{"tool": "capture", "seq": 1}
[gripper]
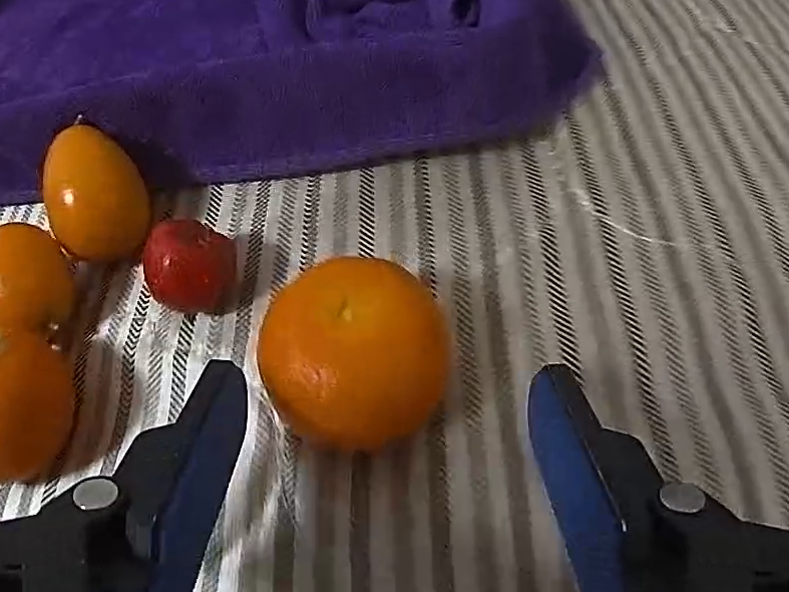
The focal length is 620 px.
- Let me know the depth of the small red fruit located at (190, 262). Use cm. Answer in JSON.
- {"result_cm": 14.5}
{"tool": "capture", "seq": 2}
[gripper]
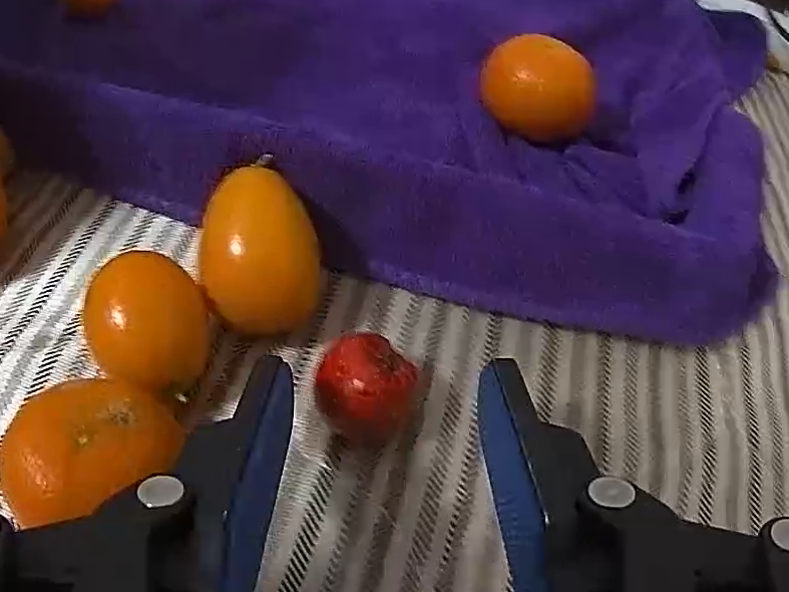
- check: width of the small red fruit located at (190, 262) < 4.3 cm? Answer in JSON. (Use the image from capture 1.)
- {"result": true}
